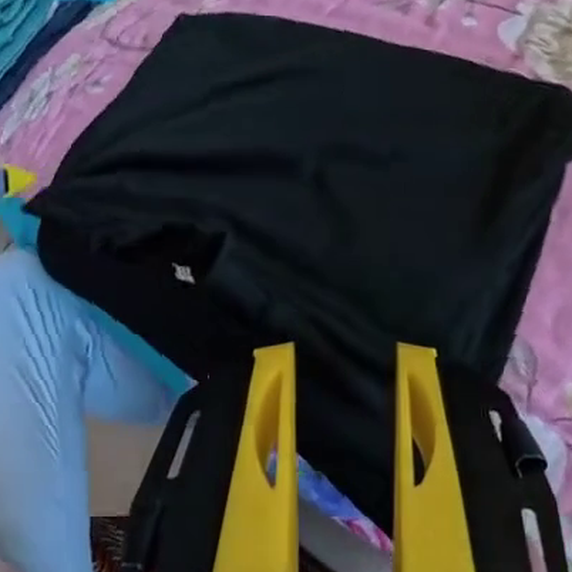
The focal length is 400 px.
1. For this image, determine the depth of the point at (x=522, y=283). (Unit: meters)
Roughly 0.204 meters.
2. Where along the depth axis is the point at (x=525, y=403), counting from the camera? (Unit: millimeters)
It's about 182 millimeters away.
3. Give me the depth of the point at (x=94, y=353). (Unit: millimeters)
Its depth is about 430 millimeters.
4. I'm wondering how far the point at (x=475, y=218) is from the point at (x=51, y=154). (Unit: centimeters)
My estimate is 44.7 centimeters.
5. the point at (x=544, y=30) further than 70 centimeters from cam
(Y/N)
N.
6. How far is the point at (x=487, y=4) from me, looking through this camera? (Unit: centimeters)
It's about 33.8 centimeters away.
